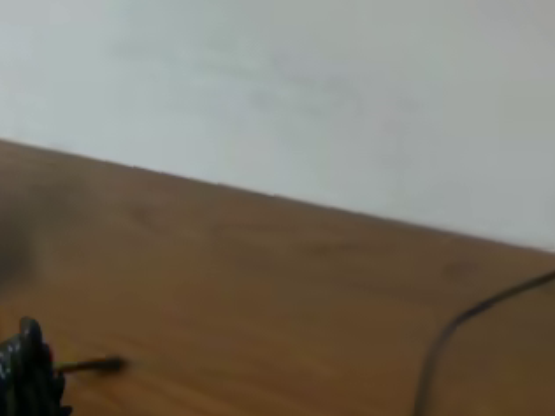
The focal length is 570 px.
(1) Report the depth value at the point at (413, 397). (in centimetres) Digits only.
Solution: 38.6
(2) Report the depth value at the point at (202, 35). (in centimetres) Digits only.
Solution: 62.3
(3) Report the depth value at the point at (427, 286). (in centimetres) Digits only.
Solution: 50.9
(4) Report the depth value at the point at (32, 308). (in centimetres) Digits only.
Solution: 46.2
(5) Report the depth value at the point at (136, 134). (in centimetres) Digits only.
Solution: 69.9
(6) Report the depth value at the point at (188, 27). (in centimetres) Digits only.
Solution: 62.4
